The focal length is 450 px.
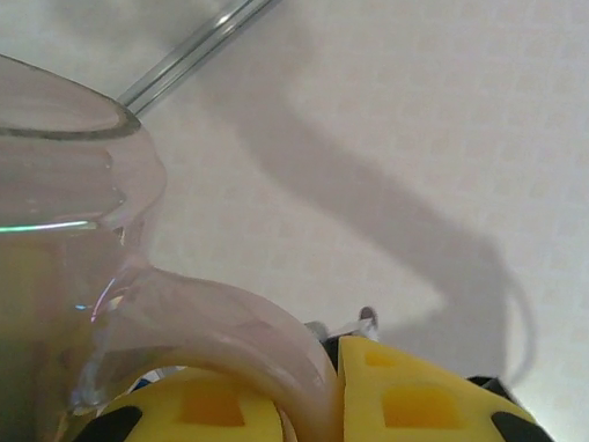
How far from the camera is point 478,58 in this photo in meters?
0.637

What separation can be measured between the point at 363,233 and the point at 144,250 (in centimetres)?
34.4

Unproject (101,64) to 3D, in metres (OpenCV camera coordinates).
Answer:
(-0.266, -0.216, 0.630)

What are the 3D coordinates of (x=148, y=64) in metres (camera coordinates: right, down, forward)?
(-0.222, -0.239, 0.697)

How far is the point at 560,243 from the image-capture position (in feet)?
2.026

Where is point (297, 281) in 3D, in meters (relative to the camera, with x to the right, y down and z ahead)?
(0.006, 0.093, 0.698)

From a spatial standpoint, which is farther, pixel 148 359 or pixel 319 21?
pixel 319 21

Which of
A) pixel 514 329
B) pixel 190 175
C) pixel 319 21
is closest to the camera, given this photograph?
pixel 514 329

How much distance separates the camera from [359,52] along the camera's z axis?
673 mm

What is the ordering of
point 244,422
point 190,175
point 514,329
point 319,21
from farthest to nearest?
point 190,175 > point 319,21 > point 514,329 > point 244,422

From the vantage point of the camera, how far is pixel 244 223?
71.5cm

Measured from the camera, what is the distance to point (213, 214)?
0.726 metres

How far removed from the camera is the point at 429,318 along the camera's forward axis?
65.7 centimetres

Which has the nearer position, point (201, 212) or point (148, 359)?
point (148, 359)

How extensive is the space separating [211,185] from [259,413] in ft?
2.232

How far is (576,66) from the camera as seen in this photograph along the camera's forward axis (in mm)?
610

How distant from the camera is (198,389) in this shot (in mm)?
72

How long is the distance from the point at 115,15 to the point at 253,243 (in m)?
0.362

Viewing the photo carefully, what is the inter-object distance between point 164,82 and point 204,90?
62 mm

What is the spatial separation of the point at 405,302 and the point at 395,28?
0.406 metres

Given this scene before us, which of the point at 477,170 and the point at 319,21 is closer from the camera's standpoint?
the point at 477,170

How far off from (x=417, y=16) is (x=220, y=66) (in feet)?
1.015

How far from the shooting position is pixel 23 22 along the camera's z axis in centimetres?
49.8
